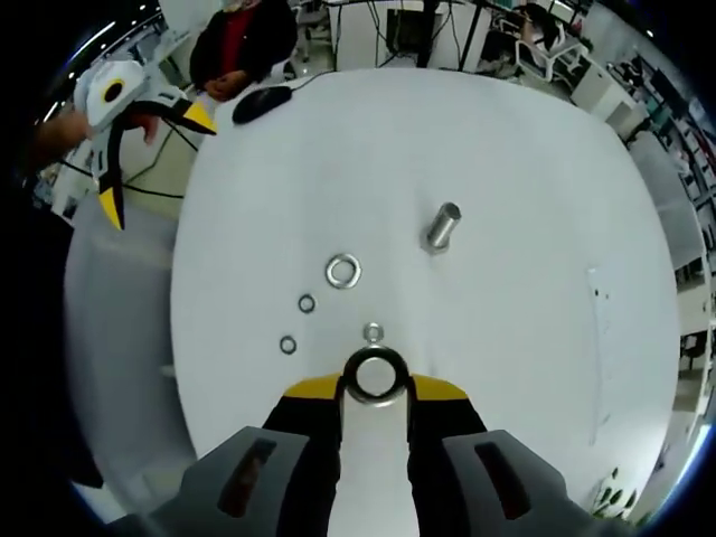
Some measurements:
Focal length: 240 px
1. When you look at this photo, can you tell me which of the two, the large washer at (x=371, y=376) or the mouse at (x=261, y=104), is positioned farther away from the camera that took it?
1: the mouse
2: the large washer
1: the mouse
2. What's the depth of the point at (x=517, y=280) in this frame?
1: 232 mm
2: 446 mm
1: 232 mm
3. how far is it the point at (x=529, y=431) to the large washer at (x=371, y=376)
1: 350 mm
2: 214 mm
2: 214 mm
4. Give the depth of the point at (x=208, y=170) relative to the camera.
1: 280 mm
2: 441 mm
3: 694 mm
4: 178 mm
1: 280 mm
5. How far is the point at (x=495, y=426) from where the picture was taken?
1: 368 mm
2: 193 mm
2: 193 mm
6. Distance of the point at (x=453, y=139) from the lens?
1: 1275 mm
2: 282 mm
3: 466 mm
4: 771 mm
2: 282 mm
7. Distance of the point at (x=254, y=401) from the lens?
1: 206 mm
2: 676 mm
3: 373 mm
1: 206 mm
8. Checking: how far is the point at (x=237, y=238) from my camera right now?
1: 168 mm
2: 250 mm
2: 250 mm
